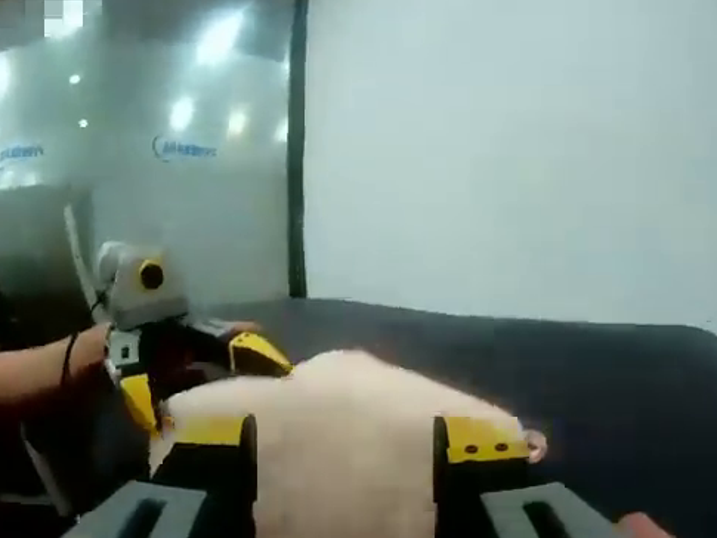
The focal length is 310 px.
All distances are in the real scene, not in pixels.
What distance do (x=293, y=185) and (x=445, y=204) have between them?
2.222 feet

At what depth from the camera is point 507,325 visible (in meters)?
0.53

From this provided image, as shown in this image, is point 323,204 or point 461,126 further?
point 323,204

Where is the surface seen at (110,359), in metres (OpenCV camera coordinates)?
(-0.190, 0.069, 0.177)

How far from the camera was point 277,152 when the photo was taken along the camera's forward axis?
114.8 centimetres

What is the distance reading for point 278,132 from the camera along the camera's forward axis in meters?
1.14

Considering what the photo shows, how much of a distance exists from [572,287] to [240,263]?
1.02 meters

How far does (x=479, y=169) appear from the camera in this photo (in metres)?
0.64

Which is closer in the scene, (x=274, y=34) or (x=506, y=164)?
(x=506, y=164)

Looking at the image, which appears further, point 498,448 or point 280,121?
point 280,121

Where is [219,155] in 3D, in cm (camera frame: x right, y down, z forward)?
(-50.1, -41.3, 100.4)

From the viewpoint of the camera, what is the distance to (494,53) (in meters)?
0.55

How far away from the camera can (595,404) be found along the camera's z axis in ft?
0.63

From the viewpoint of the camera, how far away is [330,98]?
1.02 m

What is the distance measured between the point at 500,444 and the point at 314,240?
1096mm

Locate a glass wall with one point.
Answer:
(101, 173)

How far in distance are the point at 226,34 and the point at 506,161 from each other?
1191 millimetres

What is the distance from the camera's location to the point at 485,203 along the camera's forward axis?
638 millimetres
